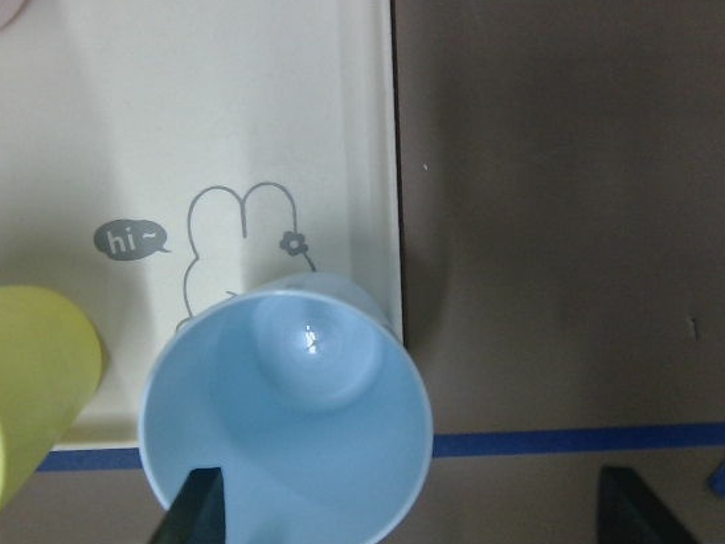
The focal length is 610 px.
Operator: Viewing the camera frame correctly, on which side of the gripper is the pale blue cup at 286,434, left or right?
Robot: Left.
Operator: In image pixels, stepping by dx = x of the yellow cup at 11,403 minus x of the pale blue cup at 286,434 moves you which way, right or left?
Robot: Left.
Operator: Someone facing the camera is told to glance toward the yellow cup at 11,403. With 12 o'clock straight ahead, should they glance nearer 3 o'clock or 9 o'clock?
Robot: 3 o'clock.
